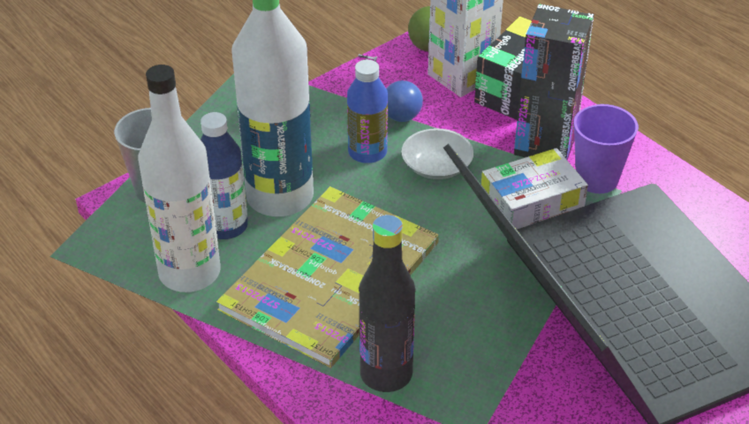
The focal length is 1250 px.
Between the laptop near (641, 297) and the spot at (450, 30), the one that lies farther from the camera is the spot at (450, 30).
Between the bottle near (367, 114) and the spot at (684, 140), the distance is 136 cm.
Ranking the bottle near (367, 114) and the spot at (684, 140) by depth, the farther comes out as the spot at (684, 140).
